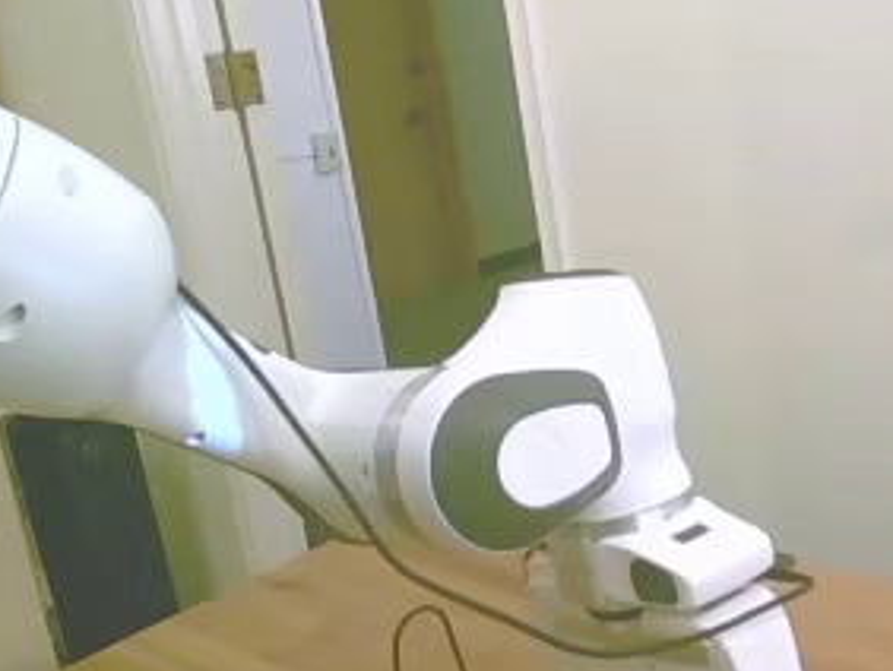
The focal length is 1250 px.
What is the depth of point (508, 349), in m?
0.62
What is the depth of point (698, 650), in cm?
65.5
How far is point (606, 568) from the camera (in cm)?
65.7
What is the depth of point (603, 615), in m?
0.69
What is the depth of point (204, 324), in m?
0.61
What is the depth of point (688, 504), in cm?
67.7
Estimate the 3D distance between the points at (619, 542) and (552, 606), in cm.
11.9
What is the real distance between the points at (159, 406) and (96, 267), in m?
0.14
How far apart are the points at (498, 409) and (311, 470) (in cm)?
12.9
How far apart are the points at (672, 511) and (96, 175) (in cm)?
33.4
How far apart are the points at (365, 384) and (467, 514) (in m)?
0.11
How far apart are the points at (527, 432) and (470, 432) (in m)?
0.03
